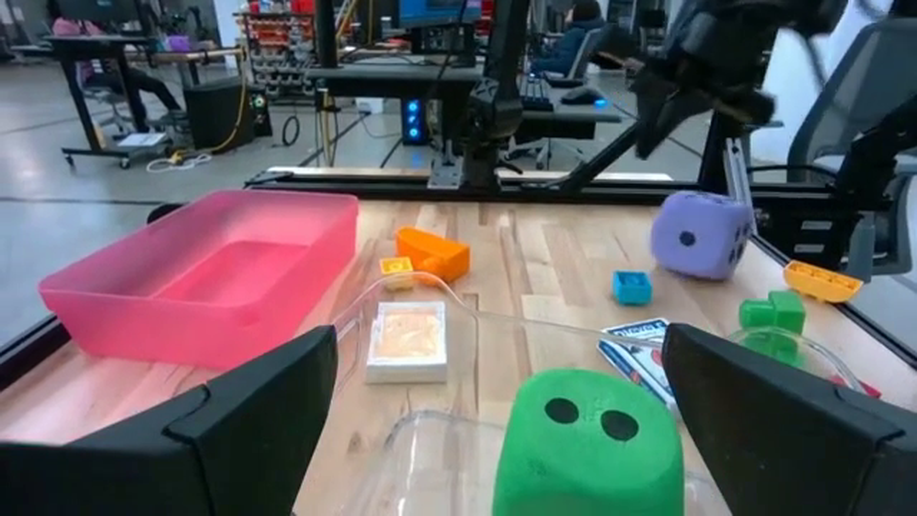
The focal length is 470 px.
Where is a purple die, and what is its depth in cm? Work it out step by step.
Location: (702, 224)
Edges: (686, 274), (713, 196)
Size in pixels = √((713 − 686)² + (274 − 196)²) = 83 px
Actual size ≈ 9.1 cm
Depth = focal length × actual size ÷ size in pixels = 470 × 9.1 ÷ 83 = 51.5 cm
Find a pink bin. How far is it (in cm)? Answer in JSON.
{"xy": [154, 287], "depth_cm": 47.6}
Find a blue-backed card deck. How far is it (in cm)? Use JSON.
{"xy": [635, 360], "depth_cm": 36.4}
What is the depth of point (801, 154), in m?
1.700
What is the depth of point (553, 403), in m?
0.226
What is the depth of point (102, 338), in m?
0.372
